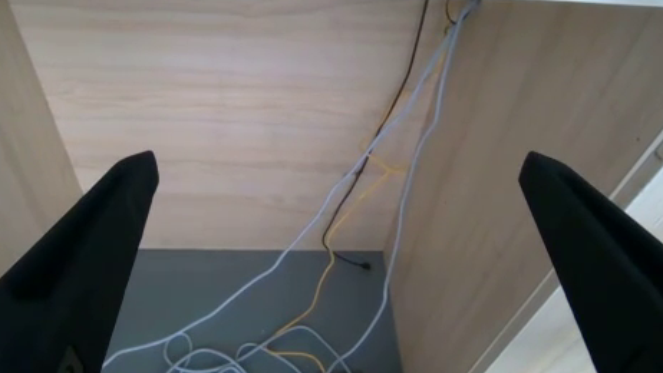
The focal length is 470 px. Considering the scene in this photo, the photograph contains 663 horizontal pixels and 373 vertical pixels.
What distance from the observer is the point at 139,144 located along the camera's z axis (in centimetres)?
95.7

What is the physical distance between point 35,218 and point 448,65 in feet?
2.558

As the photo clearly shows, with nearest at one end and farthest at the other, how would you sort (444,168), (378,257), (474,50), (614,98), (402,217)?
(614,98)
(474,50)
(444,168)
(402,217)
(378,257)

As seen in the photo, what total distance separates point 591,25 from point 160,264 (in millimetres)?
1032

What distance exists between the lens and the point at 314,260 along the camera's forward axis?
1213 mm

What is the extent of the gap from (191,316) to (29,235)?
0.414 m

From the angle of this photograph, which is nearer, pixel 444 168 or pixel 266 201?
pixel 444 168

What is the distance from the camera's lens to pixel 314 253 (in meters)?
1.224

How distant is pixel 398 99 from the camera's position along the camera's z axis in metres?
0.912

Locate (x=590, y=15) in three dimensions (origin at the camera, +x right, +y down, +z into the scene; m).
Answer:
(0.263, -0.174, 0.496)

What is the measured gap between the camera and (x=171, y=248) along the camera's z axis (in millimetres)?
1200

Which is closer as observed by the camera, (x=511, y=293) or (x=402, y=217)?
(x=511, y=293)

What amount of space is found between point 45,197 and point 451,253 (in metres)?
0.739

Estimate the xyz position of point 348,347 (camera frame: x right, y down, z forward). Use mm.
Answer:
(39, 372, 1096)

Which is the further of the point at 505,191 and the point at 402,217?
the point at 402,217

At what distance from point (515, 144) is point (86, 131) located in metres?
0.770

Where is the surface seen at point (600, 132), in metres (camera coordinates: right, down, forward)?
(0.264, -0.052, 0.479)

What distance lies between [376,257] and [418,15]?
644 millimetres

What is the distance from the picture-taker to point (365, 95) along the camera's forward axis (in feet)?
2.965

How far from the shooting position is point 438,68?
2.800ft

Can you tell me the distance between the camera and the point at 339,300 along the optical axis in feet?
3.804

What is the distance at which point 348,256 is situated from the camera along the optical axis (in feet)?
4.048

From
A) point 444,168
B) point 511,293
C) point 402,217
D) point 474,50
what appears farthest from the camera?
point 402,217
